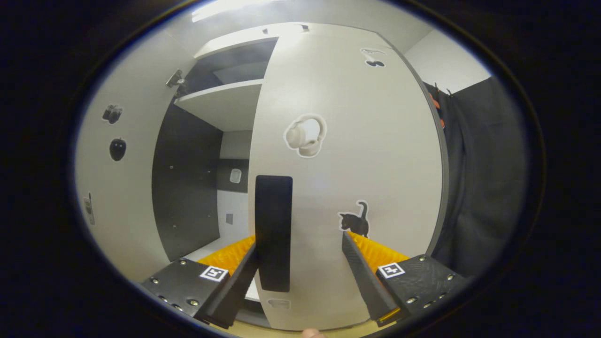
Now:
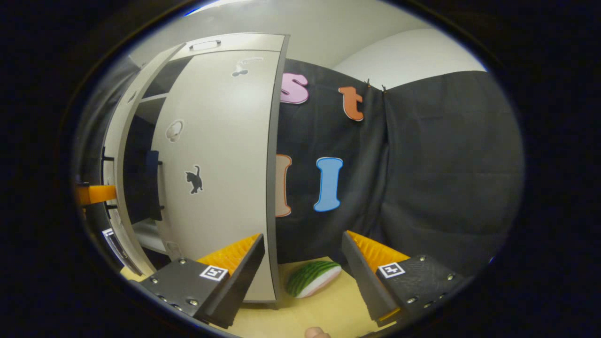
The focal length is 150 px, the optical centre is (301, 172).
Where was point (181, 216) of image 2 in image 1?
[317, 272]
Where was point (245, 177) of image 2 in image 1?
[421, 210]
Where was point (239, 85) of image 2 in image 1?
[386, 78]
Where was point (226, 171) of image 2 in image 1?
[404, 203]
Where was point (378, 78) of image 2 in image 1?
[439, 80]
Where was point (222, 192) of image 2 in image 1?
[394, 233]
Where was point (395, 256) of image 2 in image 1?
on the gripper
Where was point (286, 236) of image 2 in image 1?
hidden
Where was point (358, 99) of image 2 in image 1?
[436, 105]
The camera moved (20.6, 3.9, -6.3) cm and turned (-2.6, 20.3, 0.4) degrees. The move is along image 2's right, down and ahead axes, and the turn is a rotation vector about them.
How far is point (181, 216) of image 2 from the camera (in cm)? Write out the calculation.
Match in image 1: (317, 272)
Lens distortion: too large to triangulate
Depth by eye ~ 21.8 cm
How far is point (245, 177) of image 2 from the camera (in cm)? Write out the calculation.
Match in image 1: (421, 210)
Lens distortion: too large to triangulate
Depth by eye ~ 26.6 cm
